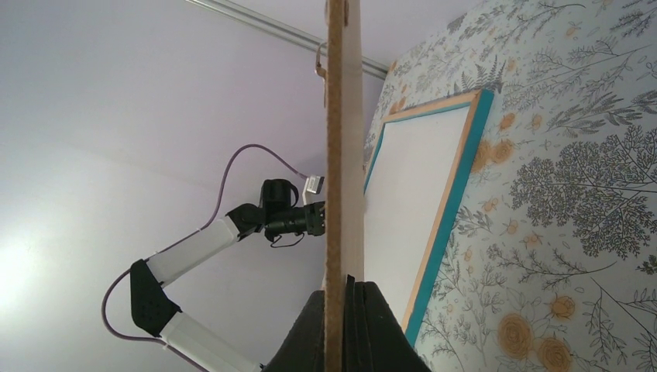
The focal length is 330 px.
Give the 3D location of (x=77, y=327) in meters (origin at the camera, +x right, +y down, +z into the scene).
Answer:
(-0.626, 0.344, 0.817)

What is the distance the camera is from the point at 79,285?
80.9 centimetres

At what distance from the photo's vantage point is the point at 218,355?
61.2cm

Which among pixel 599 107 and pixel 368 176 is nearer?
pixel 599 107

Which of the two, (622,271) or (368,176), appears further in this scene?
(368,176)

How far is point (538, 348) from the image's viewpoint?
0.281m

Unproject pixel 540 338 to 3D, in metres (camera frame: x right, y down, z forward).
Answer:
(0.180, 0.128, 0.282)

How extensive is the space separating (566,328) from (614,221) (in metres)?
0.093

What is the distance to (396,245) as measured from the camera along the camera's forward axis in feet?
1.873

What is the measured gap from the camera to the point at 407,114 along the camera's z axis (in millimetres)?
667

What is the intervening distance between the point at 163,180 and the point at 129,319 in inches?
14.40

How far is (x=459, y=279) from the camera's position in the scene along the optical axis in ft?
1.302

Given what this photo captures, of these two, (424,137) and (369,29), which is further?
(369,29)

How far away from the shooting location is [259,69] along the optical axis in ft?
2.824

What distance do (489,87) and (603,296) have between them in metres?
0.303

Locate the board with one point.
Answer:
(342, 139)

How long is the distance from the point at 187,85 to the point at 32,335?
0.709 meters

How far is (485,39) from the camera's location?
495mm
